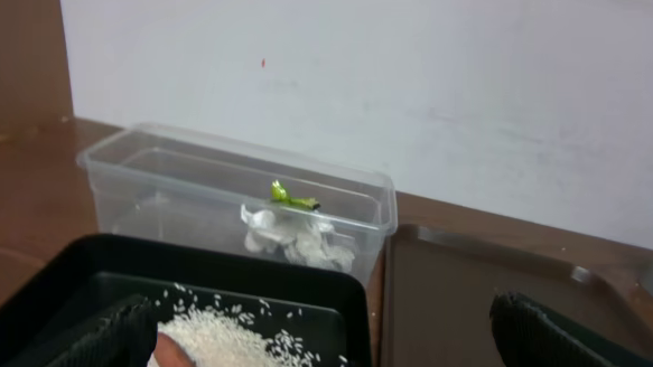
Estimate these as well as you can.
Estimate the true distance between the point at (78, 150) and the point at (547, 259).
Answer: 712 millimetres
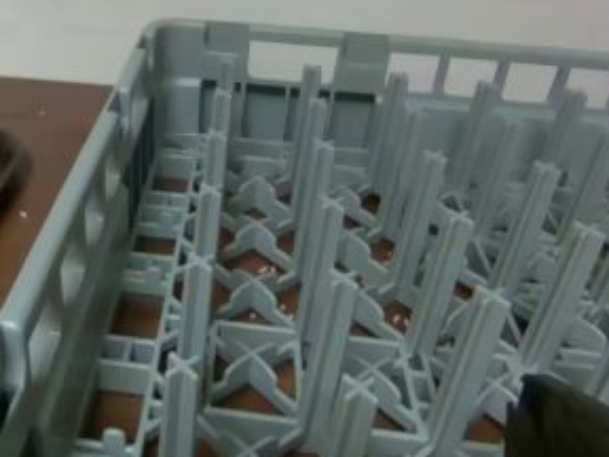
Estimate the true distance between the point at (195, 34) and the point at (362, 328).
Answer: 232 millimetres
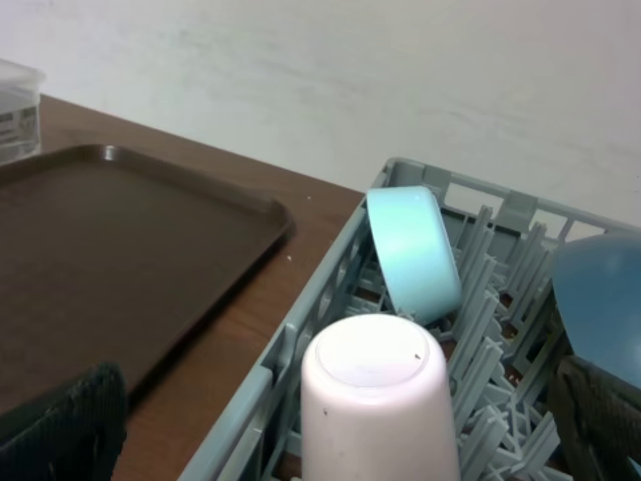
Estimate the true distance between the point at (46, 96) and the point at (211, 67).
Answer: 316 millimetres
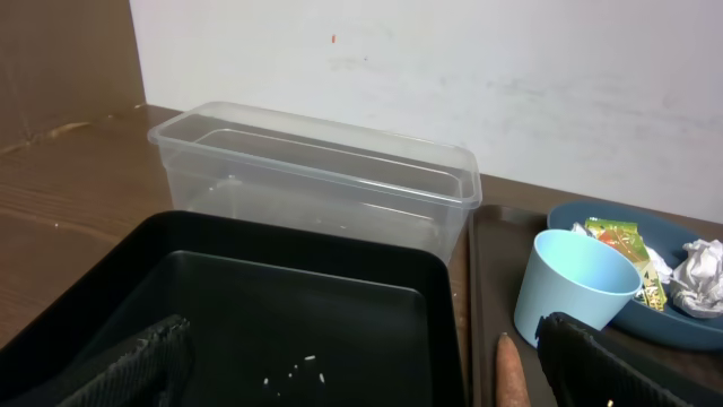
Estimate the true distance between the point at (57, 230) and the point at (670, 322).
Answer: 558 millimetres
